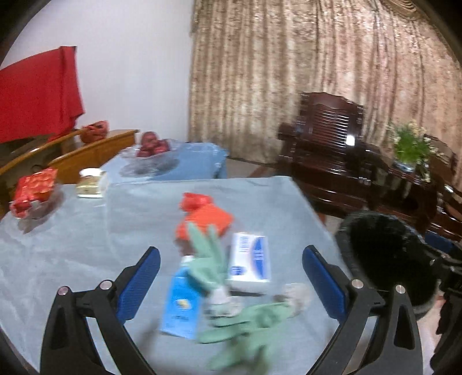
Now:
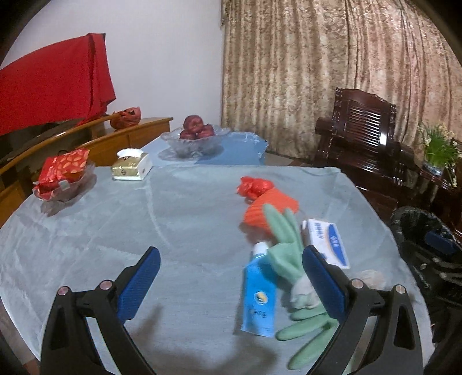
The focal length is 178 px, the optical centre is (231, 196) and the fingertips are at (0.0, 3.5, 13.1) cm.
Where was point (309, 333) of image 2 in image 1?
[228, 339]
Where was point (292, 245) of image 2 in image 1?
[210, 259]
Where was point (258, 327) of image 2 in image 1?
[180, 329]
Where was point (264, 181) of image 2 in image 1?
[203, 196]
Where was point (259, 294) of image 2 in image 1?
[180, 301]
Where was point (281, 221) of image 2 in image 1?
[200, 238]
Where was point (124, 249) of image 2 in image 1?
[85, 262]
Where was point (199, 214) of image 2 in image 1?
[145, 229]
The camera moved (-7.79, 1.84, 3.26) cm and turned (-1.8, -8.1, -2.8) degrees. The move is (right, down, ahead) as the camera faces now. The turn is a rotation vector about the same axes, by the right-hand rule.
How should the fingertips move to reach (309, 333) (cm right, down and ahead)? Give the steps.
Same point in image 1: (228, 339)
Lens distortion: too large to triangulate
Estimated depth ≈ 14.5 cm
Right of the camera ≈ 9.1 cm
Down from the camera ≈ 15.9 cm
From the fingertips = (right, down, depth) - fingertips = (9.1, 15.9, 14.5) - (0.0, 3.5, 13.1) = (9.1, 12.4, 1.4) cm
Would closing now pinch that exact spot? no
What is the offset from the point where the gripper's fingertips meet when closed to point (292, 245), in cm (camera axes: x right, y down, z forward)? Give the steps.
Same point in image 1: (210, 259)
Lens distortion: too large to triangulate
Estimated depth ≈ 20.6 cm
Right of the camera ≈ 7.6 cm
Down from the camera ≈ 6.1 cm
From the fingertips = (right, down, depth) - fingertips = (7.6, 6.1, 20.6) - (0.0, 3.5, 13.1) = (7.6, 2.6, 7.5) cm
Would closing now pinch that exact spot? no
